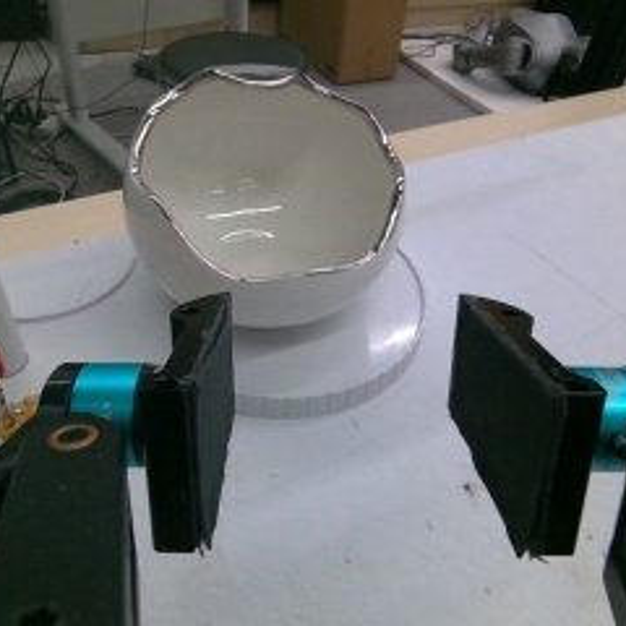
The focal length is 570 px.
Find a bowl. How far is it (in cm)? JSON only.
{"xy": [267, 196], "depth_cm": 32.2}
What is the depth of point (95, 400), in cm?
7.7
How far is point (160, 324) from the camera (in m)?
0.289
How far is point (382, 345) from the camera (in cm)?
28.8
